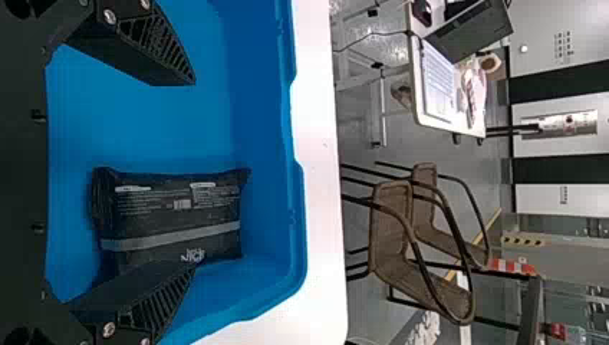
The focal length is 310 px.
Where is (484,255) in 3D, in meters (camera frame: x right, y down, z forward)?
(0.937, 0.447, 1.648)

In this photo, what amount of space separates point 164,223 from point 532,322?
169.1cm

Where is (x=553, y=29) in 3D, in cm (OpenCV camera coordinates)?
(530.9, -307.5, 670.1)

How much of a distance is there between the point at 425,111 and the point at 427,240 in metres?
0.957

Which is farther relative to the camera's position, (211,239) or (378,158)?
(378,158)

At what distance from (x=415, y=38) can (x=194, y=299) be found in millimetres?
974

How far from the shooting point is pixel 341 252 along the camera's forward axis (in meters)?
0.493

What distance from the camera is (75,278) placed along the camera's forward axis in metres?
0.212

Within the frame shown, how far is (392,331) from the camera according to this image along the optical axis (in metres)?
2.391

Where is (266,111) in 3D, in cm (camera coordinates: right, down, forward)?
(-4.1, -5.8, 30.4)

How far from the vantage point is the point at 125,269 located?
0.217 meters

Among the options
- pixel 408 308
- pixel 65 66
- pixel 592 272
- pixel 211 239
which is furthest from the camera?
pixel 592 272

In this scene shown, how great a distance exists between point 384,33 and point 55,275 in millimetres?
2611

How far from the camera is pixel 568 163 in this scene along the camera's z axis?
7010mm

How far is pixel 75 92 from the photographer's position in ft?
0.716

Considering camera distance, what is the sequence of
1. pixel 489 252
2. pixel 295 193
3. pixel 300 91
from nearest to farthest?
pixel 295 193
pixel 300 91
pixel 489 252

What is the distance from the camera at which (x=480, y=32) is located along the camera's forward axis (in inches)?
41.08

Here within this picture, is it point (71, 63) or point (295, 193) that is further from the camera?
point (295, 193)

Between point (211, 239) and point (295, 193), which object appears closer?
point (211, 239)

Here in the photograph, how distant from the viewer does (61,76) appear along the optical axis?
21.2 cm

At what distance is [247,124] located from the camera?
0.317m

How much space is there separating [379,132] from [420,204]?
632mm

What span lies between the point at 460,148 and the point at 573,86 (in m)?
4.871
